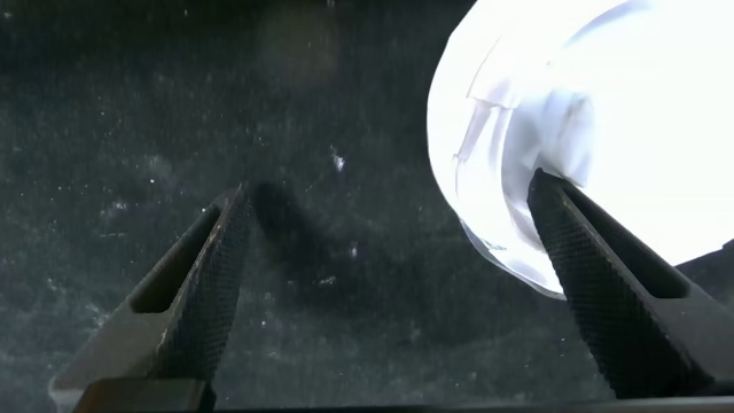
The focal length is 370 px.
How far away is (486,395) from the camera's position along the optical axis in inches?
6.73

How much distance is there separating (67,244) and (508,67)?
0.158 meters

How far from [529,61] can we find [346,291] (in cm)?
10.1

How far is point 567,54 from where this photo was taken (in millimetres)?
106

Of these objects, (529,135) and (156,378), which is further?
(529,135)

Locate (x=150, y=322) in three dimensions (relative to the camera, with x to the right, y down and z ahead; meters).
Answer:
(-0.040, 0.023, 0.071)

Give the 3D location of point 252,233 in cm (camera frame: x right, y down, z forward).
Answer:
(-3.9, 1.0, 13.6)

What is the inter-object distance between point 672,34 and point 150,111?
0.508ft

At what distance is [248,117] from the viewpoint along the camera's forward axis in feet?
0.382

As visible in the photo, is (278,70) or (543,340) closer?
(278,70)

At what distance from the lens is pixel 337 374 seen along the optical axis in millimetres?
163

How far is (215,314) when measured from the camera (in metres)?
0.089

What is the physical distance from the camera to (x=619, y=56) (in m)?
0.106

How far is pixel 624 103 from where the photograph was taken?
111 mm

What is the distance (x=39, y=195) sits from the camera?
12.4 cm

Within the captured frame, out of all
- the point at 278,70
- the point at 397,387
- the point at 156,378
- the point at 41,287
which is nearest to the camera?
the point at 156,378

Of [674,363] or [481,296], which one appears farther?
[481,296]

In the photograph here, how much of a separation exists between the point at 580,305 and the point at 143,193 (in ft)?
0.446

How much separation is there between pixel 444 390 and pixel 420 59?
0.141 metres

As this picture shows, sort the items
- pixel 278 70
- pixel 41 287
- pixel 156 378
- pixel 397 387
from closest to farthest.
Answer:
pixel 156 378 < pixel 278 70 < pixel 41 287 < pixel 397 387

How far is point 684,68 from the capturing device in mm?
107

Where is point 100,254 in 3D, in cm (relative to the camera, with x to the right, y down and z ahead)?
(-9.4, 1.8, 13.3)

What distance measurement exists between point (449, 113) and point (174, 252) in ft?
0.274
